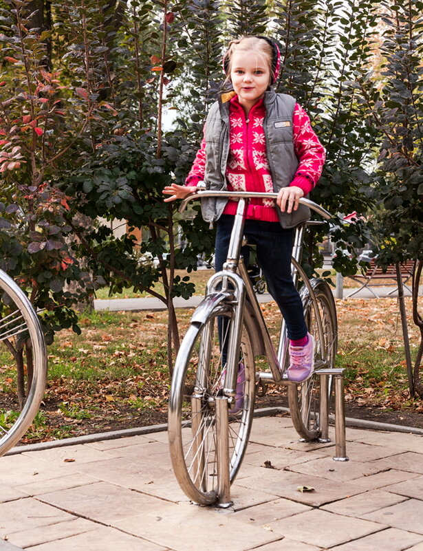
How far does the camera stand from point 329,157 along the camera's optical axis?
5.29m

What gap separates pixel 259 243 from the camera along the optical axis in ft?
11.6

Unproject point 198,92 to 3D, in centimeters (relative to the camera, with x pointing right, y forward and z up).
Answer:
(-8, 506, 119)

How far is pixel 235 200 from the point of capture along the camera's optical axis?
3449mm

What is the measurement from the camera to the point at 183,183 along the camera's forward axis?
4.87 m

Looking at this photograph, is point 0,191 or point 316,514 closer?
point 316,514

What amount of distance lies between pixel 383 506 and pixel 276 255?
3.83 feet

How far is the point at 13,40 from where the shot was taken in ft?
14.3

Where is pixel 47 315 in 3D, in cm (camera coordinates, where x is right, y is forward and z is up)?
(-103, 490, -25)

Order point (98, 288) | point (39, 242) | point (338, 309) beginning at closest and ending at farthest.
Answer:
point (39, 242) < point (98, 288) < point (338, 309)

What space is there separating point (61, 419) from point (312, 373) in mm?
2032

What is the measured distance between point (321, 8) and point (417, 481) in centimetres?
327

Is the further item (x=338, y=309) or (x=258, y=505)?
(x=338, y=309)

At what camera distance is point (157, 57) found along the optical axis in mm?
4719

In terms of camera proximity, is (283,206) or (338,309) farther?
(338,309)

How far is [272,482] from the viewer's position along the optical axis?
3.54 metres

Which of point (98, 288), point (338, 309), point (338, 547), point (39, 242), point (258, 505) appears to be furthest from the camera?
point (338, 309)

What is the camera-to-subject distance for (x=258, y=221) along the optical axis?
3490 mm

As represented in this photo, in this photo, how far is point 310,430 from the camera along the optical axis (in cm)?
429

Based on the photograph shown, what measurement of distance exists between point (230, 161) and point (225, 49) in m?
2.05

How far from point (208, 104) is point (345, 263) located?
1.58 metres

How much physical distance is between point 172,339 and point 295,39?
235 centimetres

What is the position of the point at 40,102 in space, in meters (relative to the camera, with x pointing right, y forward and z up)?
(-0.96, 4.38, 0.97)
